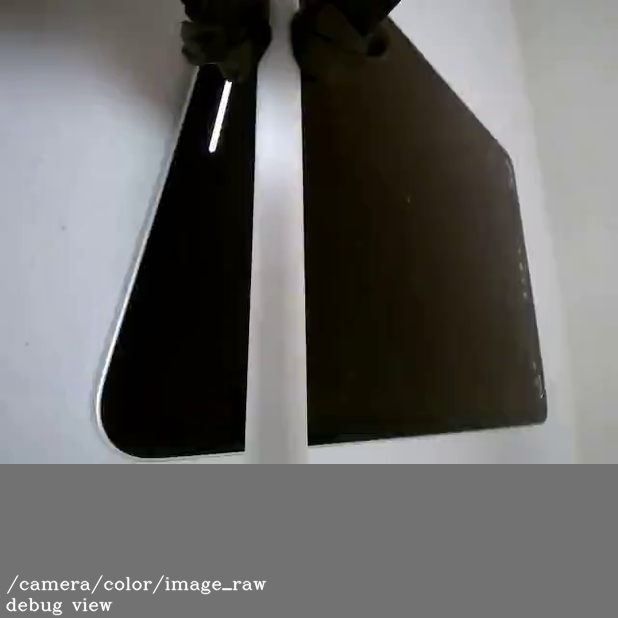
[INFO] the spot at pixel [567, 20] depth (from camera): 414mm.
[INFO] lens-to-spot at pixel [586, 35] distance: 396mm.
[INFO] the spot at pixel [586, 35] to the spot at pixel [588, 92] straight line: 78mm.
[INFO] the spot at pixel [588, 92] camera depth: 379mm.
